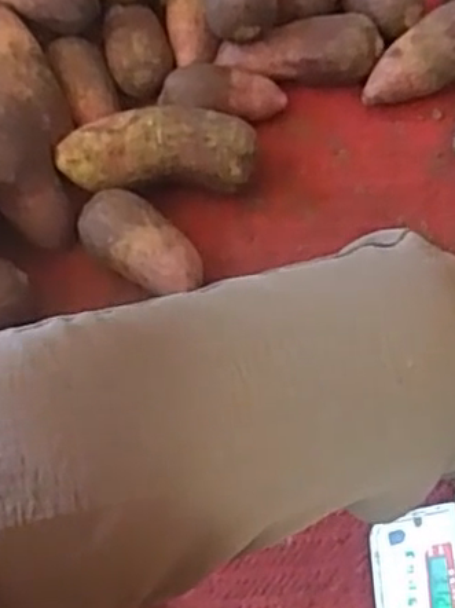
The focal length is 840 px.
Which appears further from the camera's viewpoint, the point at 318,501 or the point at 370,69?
the point at 370,69

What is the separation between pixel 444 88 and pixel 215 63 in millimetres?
246

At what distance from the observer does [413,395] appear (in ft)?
1.072

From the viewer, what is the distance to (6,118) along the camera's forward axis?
31.07 inches

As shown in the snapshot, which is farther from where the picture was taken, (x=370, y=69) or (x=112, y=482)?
(x=370, y=69)

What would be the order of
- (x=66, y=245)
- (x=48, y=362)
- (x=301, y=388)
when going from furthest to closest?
(x=66, y=245) → (x=48, y=362) → (x=301, y=388)

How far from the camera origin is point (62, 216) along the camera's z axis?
0.843 metres

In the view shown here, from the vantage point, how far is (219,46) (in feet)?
3.059

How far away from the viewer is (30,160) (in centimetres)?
79.4

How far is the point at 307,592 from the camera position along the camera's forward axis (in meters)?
0.715

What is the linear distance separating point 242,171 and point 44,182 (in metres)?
0.188

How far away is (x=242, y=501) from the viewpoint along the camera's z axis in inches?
14.00

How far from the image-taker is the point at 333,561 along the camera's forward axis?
2.373 ft

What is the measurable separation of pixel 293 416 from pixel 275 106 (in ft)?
2.093

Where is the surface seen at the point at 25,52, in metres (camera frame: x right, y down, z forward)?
(-0.190, -0.236, 0.858)

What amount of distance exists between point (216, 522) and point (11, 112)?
0.539 meters

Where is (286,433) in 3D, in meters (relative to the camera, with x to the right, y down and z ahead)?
(0.024, 0.054, 0.344)

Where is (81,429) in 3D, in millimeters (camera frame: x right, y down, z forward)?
(-62, 55, 365)

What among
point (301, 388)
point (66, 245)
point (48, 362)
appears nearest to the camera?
point (301, 388)

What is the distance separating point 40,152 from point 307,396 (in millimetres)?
529

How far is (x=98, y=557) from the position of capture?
1.241 ft

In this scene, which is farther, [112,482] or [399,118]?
[399,118]

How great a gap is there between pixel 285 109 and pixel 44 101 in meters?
0.252
